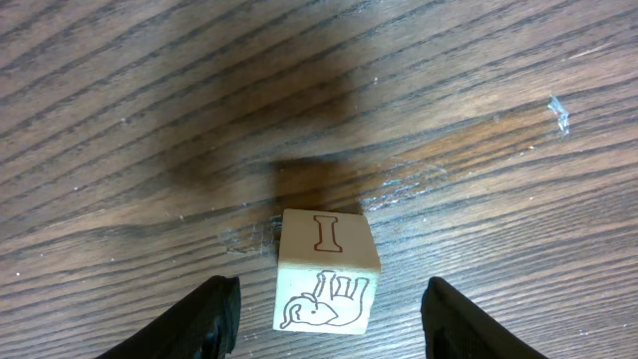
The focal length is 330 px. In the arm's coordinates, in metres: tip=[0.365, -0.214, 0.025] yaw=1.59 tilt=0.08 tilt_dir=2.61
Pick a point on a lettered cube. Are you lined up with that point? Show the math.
Lettered cube: at (324, 269)
Spot straight below the gripper: (316, 294)
Gap right in the picture ≈ 0.002 m
Gap up in the picture ≈ 0.008 m
Picture right, in the arm's axes = (cos(yaw), sin(yaw)) = (cos(1.59), sin(1.59)) = (-0.019, 1.000)
Picture up, in the arm's axes = (-sin(yaw), cos(yaw)) = (-1.000, -0.019)
Move = gap right × picture right + gap up × picture up = 0.002 × (-0.019, 1.000) + 0.008 × (-1.000, -0.019) = (-0.008, 0.002) m
New position = tip + move = (0.365, -0.214) + (-0.008, 0.002) = (0.357, -0.212) m
Distance to move = √((-0.008)² + 0.002²) = 0.008 m
Lined up (within 0.02 m)? 0.008 < 0.02, so yes
